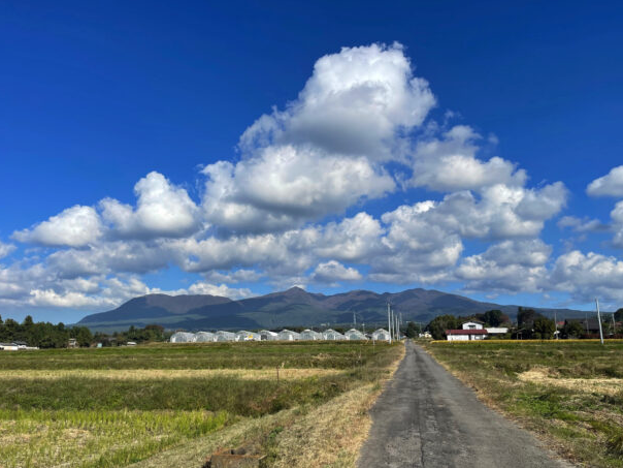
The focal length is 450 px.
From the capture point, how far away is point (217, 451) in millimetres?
12743

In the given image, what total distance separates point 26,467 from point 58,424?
731 centimetres

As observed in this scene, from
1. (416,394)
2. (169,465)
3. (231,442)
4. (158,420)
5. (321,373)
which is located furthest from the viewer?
(321,373)

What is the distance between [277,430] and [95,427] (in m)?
10.1

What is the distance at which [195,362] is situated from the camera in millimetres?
61651

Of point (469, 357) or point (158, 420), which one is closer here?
point (158, 420)

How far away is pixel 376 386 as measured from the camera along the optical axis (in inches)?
1102

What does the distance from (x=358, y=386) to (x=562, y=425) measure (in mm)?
13932

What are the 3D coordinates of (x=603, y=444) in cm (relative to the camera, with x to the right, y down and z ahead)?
(856, 619, 1339)

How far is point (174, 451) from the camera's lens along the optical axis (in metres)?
14.8

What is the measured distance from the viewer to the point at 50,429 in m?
19.7

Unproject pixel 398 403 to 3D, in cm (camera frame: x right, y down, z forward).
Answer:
(421, 822, 2189)

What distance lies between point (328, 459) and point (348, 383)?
19.6 m

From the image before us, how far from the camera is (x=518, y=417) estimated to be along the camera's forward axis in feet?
57.5

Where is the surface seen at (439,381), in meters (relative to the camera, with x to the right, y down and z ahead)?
(9.01, 10.41, 31.86)

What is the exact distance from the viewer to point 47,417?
22.9 meters

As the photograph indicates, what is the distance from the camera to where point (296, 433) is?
14.6 metres

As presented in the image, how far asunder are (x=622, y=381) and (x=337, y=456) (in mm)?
31935

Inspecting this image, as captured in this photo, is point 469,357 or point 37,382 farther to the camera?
point 469,357

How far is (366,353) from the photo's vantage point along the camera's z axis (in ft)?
251

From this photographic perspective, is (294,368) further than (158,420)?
Yes

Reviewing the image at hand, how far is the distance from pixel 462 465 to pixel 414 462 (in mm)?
1159

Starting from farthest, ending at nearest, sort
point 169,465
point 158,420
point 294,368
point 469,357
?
point 469,357 → point 294,368 → point 158,420 → point 169,465
